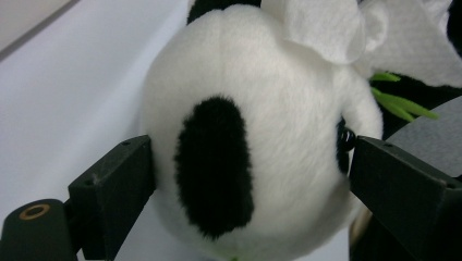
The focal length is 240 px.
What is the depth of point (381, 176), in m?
0.079
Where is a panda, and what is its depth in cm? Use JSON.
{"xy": [256, 141], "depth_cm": 8.1}
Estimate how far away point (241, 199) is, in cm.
8.4
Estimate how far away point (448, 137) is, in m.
1.244
